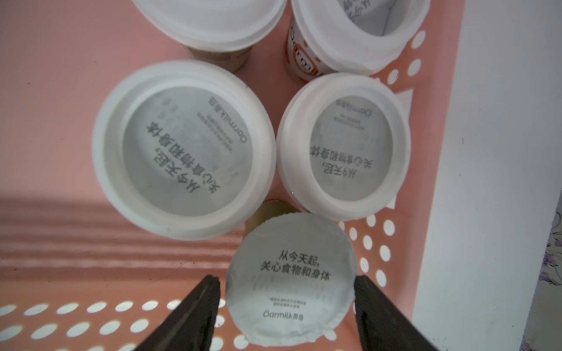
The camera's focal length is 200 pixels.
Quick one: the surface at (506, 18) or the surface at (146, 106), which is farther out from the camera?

the surface at (506, 18)

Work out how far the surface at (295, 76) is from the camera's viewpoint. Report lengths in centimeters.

approximately 15.3 cm

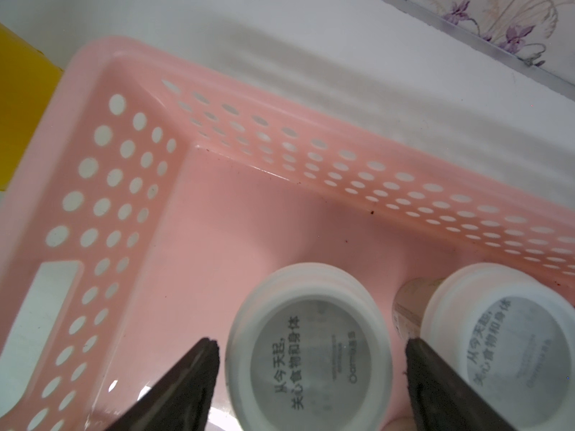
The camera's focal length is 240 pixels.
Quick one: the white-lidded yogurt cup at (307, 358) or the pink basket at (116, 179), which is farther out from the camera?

the pink basket

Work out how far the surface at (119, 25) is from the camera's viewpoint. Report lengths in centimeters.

approximately 19.7 cm

